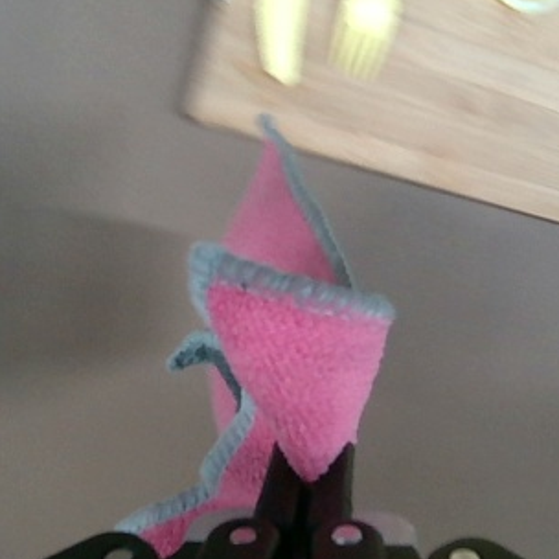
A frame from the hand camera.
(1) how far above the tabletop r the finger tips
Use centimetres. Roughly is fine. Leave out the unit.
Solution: 26
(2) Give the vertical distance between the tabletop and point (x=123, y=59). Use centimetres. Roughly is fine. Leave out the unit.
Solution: 0
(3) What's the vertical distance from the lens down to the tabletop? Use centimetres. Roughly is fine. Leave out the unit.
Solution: 40
